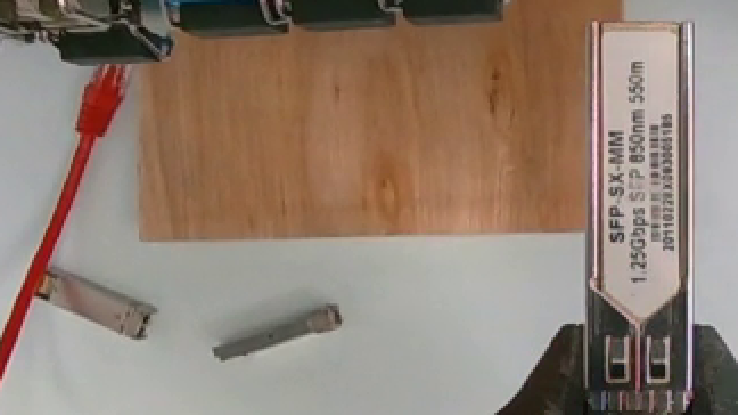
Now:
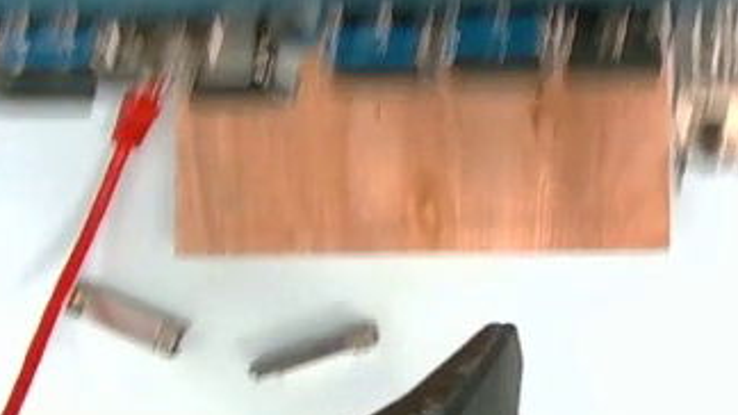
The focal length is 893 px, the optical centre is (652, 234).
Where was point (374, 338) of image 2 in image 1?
[337, 318]
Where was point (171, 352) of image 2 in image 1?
[138, 336]
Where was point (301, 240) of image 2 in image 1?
[263, 223]
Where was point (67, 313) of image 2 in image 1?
[37, 301]
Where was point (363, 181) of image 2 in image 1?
[323, 164]
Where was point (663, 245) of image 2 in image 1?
hidden
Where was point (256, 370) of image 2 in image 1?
[221, 351]
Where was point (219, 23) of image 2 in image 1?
out of view
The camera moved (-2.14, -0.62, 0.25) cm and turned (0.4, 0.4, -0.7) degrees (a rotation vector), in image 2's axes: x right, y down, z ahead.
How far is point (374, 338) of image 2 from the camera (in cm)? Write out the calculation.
Same point in image 1: (337, 318)
Lens distortion: small
Corrected for the turn = (337, 318) rotated by (-0.4, -0.4, 0.7) degrees = (329, 321)
Shift in x = 329 - 374 = -45 px
Pixels from centre = 329 - 652 = -323 px
Depth = (focal length * move right - pixels from centre * move ahead) / shift = (893 * (-2.14) - (-323) * 0.25) / (-45) = (-1911.02 - (-80.75)) / (-45) = -1830.27 / (-45) = 40.7 cm
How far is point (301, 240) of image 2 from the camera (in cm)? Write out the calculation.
Same point in image 1: (263, 223)
Lens distortion: small
Corrected for the turn = (263, 223) rotated by (-0.4, -0.4, 0.7) degrees = (256, 224)
Shift in x = 256 - 301 = -45 px
Pixels from centre = 256 - 652 = -396 px
Depth = (focal length * move right - pixels from centre * move ahead) / shift = (893 * (-2.14) - (-396) * 0.25) / (-45) = (-1911.02 - (-99)) / (-45) = -1812.02 / (-45) = 40.3 cm
